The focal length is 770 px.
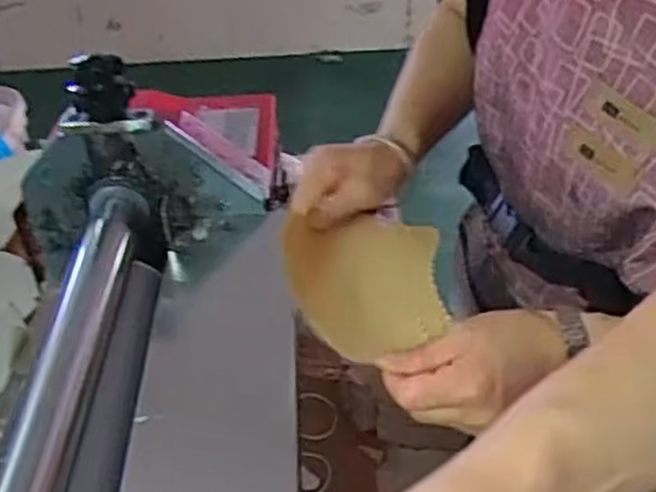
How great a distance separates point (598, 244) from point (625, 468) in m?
0.260

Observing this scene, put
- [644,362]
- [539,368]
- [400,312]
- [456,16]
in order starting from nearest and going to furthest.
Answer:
[644,362] < [539,368] < [400,312] < [456,16]

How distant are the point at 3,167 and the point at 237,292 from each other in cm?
39.6

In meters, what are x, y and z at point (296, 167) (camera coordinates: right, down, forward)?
(-0.037, -0.094, 0.919)

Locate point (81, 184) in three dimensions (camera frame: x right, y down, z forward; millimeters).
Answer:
(-198, -49, 620)

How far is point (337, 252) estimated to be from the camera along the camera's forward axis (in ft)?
1.690

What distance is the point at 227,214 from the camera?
64.4 centimetres

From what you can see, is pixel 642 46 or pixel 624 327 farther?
pixel 642 46

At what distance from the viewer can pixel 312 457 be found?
26.68 inches

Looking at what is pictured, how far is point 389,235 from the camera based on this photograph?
54.7 centimetres

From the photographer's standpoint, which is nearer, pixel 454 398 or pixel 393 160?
pixel 454 398

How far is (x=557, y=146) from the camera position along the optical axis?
0.506 m

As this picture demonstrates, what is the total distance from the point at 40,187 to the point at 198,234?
5.27 inches

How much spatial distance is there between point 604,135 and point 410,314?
0.527 ft

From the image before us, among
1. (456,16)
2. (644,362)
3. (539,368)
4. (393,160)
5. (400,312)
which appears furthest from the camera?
(456,16)

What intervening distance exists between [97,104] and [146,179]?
0.072 metres

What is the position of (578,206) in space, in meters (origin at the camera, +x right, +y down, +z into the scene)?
(0.161, -0.025, 0.498)

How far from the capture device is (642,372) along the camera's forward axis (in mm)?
288

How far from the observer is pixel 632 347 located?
29.7cm

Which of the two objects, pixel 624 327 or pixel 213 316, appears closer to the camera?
pixel 624 327

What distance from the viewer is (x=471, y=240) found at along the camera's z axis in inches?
26.70

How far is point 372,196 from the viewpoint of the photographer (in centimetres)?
55.5

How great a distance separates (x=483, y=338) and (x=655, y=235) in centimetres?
12.9
